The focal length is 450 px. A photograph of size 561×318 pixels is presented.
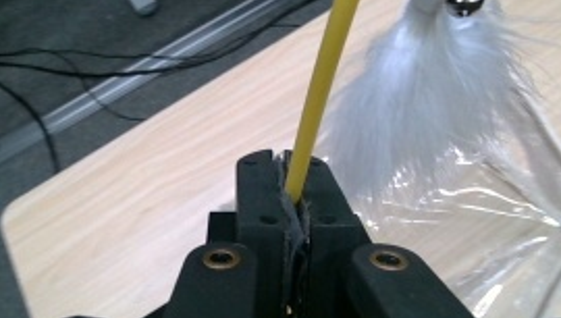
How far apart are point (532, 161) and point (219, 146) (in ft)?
1.036

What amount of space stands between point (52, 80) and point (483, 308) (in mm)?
1400

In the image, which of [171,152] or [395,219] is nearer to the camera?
[395,219]

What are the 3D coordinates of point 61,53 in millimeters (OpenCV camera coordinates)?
(-730, -353, 1441)

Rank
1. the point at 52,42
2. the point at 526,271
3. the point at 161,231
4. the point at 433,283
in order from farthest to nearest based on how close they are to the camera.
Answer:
the point at 52,42 → the point at 161,231 → the point at 526,271 → the point at 433,283

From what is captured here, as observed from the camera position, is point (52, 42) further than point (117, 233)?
Yes

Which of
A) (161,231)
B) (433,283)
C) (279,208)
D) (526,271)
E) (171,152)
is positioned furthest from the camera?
(171,152)

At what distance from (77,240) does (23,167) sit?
0.969m

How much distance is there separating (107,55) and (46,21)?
0.309m

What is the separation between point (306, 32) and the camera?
55.9 centimetres

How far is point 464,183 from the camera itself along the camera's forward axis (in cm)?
45.6

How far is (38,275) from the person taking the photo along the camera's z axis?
45.7 centimetres

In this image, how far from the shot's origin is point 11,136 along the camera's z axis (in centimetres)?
132.3

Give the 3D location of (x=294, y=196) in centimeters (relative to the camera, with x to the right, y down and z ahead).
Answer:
(0.3, 0.8, 10.2)

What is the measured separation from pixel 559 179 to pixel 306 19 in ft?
3.420

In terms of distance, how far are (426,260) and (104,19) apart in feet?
4.585

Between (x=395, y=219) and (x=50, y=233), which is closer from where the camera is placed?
(x=395, y=219)

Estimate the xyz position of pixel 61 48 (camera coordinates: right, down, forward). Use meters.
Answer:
(-0.733, -0.369, 1.447)

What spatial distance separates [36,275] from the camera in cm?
45.8

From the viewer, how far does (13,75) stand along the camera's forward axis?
1.424 meters

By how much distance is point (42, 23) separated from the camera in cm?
150.4

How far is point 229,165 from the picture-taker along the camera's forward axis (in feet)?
1.612

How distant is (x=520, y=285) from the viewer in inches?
16.31
